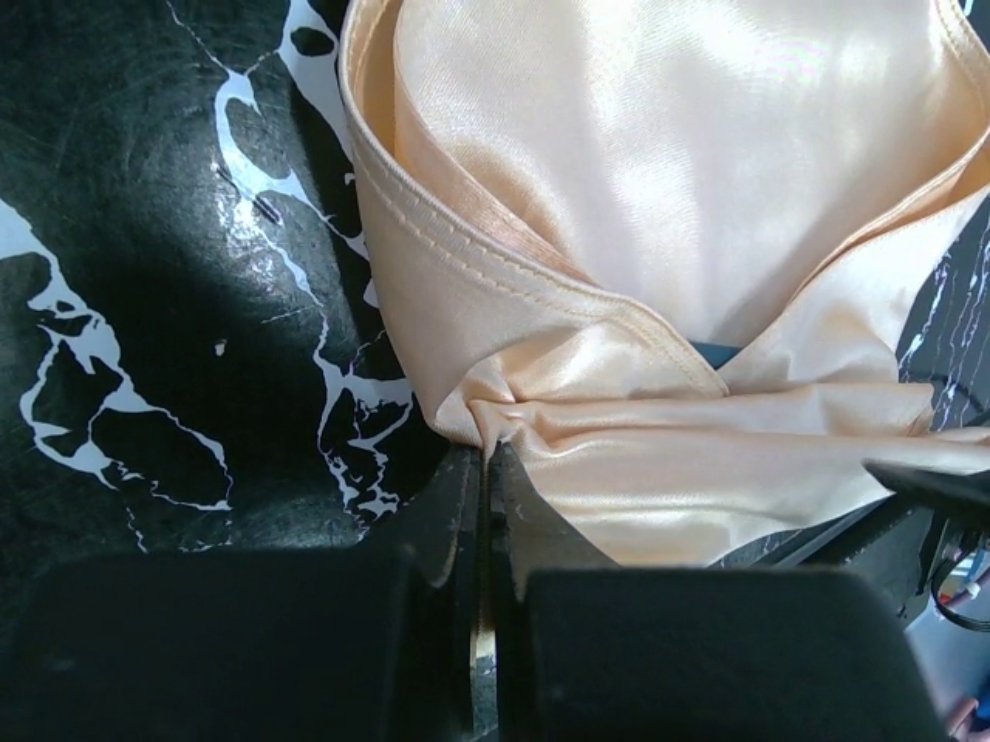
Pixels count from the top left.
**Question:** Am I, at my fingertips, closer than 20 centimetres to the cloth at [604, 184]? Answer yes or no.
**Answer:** yes

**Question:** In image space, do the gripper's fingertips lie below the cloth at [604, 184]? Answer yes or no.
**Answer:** yes

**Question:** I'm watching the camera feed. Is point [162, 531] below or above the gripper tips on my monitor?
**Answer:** below

